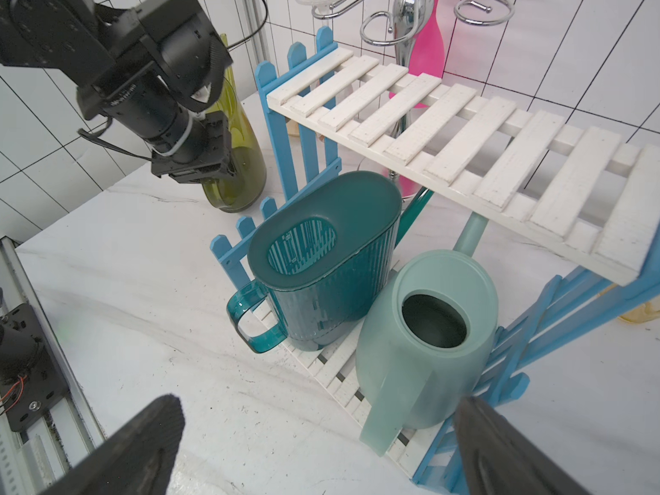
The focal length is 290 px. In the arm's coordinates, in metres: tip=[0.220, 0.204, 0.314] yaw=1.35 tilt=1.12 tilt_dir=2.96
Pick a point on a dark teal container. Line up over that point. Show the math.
Dark teal container: at (292, 260)
Going straight down, the gripper lands at: (341, 464)
Offset right in the picture ≈ -0.044 m
Offset up in the picture ≈ 0.156 m
Picture right, in the arm's axes = (cos(yaw), sin(yaw)) = (cos(1.35), sin(1.35)) = (0.219, 0.976)
Picture up, in the arm's axes = (-sin(yaw), cos(yaw)) = (-0.976, 0.219)
Move = offset right × picture right + offset up × picture up = -0.044 × (0.219, 0.976) + 0.156 × (-0.976, 0.219) = (-0.162, -0.009) m
Target = tip + move = (0.220, 0.204) + (-0.162, -0.009) = (0.058, 0.195) m
Distance to move = √((-0.162)² + (-0.009)²) = 0.162 m
Lined up to begin with (within 0.02 m)? 0.162 ≥ 0.02, so no
